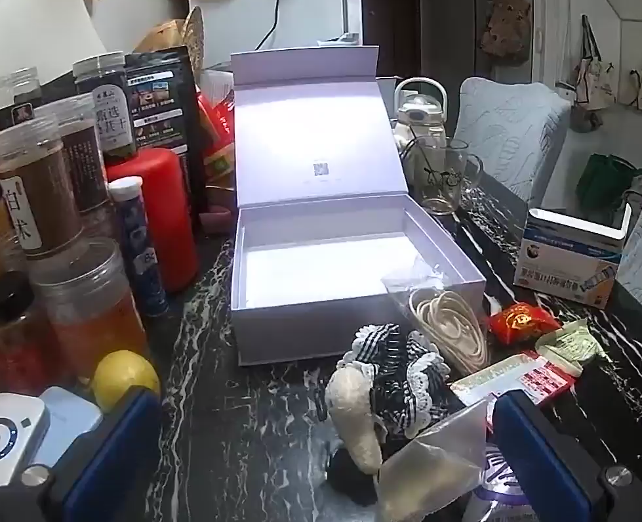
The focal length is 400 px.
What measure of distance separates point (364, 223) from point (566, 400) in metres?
0.338

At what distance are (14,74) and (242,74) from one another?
0.355 metres

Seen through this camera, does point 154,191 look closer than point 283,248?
Yes

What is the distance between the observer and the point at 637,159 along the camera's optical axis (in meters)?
1.765

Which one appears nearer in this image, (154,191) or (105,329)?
(105,329)

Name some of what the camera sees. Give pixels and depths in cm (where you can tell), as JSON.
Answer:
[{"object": "red pouch", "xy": [518, 318], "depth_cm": 32.8}, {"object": "red-white packet", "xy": [521, 380]}, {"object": "lemon", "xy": [125, 377]}, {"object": "green packet", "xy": [567, 347], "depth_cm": 31.4}, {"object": "blue-white carton", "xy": [571, 256], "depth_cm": 37.2}, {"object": "open white box", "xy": [324, 281], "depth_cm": 44.3}]

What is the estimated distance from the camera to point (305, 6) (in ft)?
3.291

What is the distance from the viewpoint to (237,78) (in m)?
0.564

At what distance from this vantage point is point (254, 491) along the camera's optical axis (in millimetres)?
229

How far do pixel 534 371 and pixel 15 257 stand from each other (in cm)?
46.1

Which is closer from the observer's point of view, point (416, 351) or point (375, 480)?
point (375, 480)

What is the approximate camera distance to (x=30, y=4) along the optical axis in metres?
0.355

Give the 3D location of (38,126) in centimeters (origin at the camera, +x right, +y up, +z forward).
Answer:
(-20.6, 10.0, 22.9)

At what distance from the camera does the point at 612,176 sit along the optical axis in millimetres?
1712

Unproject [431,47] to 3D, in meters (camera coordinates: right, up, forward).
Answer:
(1.072, 2.080, 3.422)

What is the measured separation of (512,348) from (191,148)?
455 millimetres

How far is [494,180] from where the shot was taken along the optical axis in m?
0.754

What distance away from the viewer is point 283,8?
99.9cm
